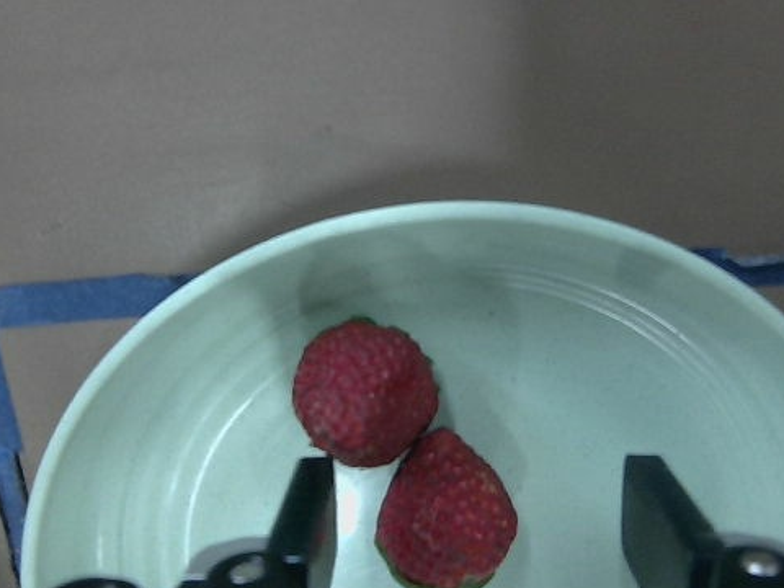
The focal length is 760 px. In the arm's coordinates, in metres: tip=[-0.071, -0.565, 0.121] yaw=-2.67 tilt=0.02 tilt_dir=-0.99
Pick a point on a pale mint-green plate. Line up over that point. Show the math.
Pale mint-green plate: at (588, 345)
Where the gripper would land: (476, 443)
Gap right in the image ≈ 0.027 m
Gap up in the image ≈ 0.023 m
Image right, in the arm's axes = (cos(yaw), sin(yaw)) = (cos(-2.67), sin(-2.67)) = (-0.891, -0.454)
Image up, in the arm's axes = (-sin(yaw), cos(yaw)) = (0.454, -0.891)
Move = gap right × image right + gap up × image up = 0.027 × (-0.891, -0.454) + 0.023 × (0.454, -0.891) = (-0.014, -0.033) m
Goal = tip + move = (-0.071, -0.565) + (-0.014, -0.033) = (-0.085, -0.598) m
Length of the move = √((-0.014)² + (-0.033)²) = 0.036 m
Lined up before the move (within 0.02 m)? 0.036 ≥ 0.02, so no
